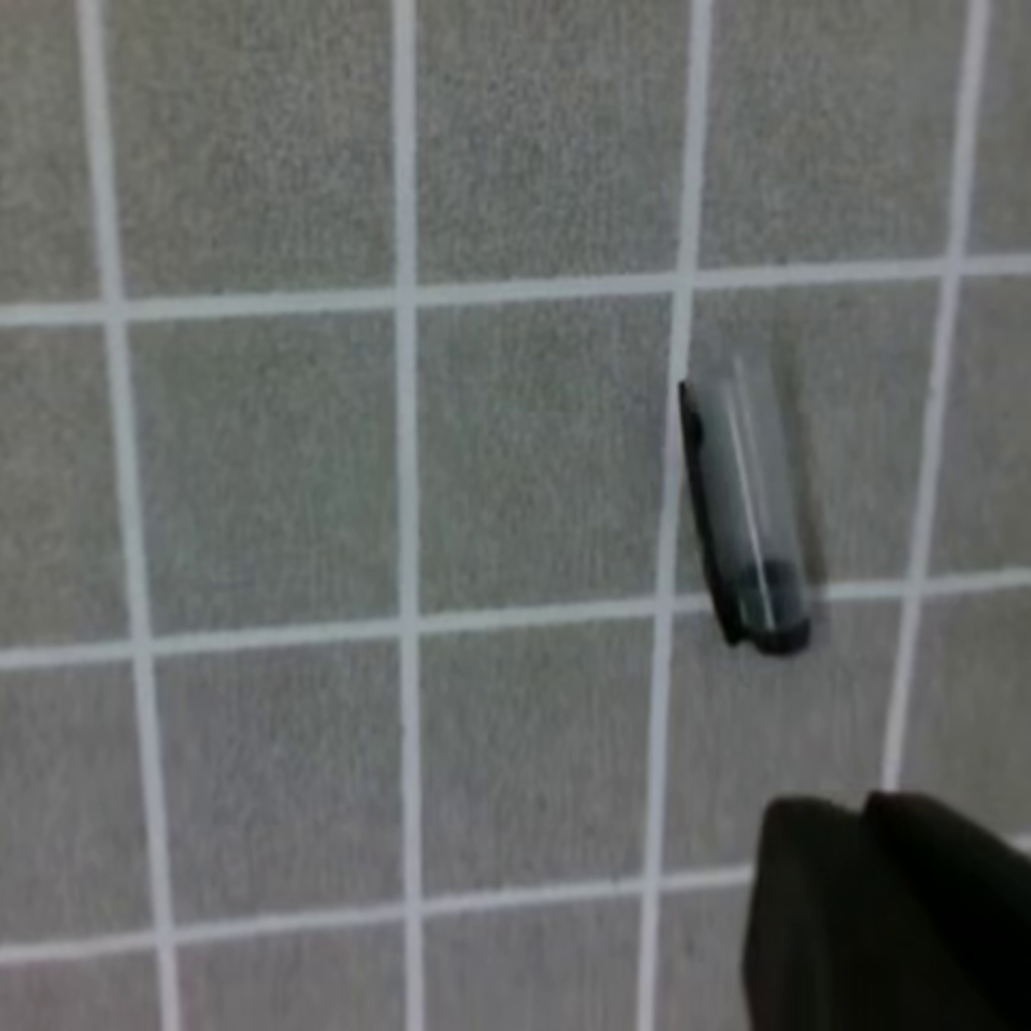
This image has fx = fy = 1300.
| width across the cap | 1.4 cm. |
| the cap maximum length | 4.3 cm. |
